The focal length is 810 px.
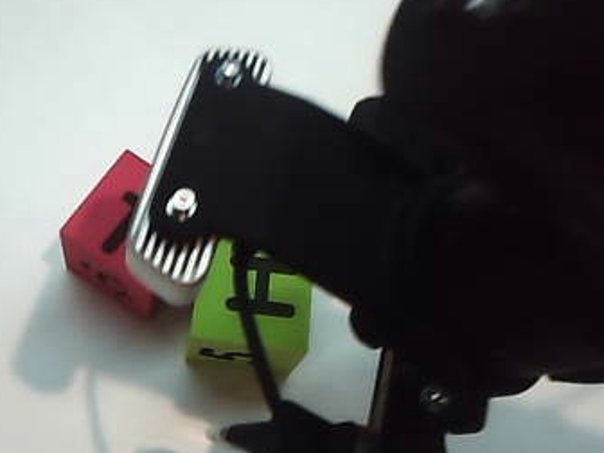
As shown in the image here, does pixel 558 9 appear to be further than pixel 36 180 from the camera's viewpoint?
No

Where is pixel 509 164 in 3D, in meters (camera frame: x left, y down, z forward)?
(-0.038, -0.011, 0.154)

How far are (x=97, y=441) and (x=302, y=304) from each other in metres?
0.114

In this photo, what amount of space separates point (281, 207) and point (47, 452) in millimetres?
218

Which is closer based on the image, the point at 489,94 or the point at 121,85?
the point at 489,94

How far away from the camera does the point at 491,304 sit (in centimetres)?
21.1

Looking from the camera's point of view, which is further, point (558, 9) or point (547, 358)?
point (547, 358)

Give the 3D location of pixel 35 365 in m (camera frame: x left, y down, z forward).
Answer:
(0.126, 0.066, 0.375)

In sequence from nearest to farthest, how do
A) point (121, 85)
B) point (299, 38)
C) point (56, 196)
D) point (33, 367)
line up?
point (33, 367)
point (56, 196)
point (121, 85)
point (299, 38)

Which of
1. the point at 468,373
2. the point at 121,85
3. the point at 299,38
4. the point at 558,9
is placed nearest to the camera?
the point at 558,9

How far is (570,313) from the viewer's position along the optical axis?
7.79 inches

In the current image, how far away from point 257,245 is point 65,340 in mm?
211

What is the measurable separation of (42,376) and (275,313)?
0.382ft

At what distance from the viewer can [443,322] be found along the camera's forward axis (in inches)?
8.80

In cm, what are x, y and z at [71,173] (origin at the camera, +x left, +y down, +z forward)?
(12.0, -2.8, 41.4)

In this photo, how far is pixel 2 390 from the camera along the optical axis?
1.208 ft

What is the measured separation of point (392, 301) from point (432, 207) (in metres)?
0.027

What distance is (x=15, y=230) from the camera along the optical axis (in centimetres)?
39.7

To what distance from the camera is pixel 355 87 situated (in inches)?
18.33

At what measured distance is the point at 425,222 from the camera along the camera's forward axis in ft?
0.728

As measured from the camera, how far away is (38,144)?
16.40 inches

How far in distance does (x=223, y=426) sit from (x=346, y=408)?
0.197 feet

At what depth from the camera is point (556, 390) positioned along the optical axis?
1.379 ft
